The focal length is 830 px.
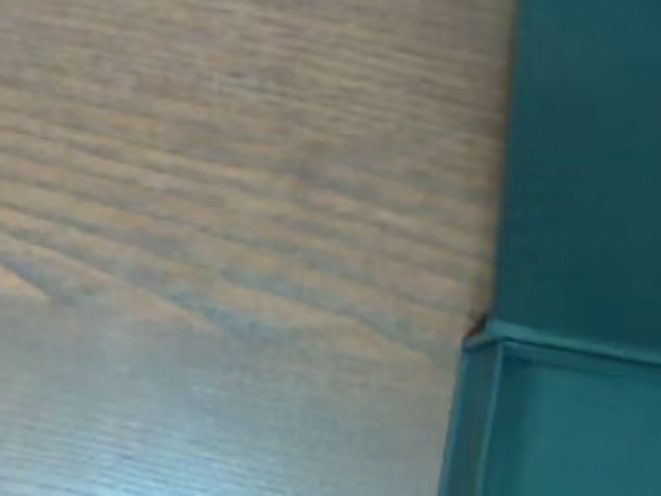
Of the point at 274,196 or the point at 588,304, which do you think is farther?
the point at 274,196

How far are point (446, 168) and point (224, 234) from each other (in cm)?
9.7

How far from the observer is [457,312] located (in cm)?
33.7

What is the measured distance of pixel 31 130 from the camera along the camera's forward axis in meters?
0.360

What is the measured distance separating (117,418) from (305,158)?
13.2 centimetres

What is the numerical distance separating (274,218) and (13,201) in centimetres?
11.1

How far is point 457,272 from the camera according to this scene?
339mm

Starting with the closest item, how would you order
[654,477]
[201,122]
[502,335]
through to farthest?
1. [502,335]
2. [654,477]
3. [201,122]

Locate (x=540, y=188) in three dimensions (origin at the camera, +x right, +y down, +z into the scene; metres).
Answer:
(0.074, -0.021, 0.285)

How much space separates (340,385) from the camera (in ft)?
1.101

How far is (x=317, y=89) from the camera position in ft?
1.163

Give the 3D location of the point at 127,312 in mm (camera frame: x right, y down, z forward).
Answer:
(-83, 27, 346)

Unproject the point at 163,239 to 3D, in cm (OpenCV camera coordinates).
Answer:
(-6.9, -0.3, 35.0)

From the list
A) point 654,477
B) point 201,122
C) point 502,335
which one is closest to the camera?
point 502,335

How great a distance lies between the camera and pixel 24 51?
0.366 meters

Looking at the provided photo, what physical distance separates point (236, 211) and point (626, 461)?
190 millimetres

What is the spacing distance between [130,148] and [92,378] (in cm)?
9.8

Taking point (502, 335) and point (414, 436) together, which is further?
point (414, 436)

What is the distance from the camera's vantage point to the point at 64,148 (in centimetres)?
35.8

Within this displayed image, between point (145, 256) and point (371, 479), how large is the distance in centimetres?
13.1

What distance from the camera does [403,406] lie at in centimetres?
33.3

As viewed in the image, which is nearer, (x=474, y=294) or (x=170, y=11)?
(x=474, y=294)

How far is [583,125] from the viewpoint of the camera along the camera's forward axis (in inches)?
11.93
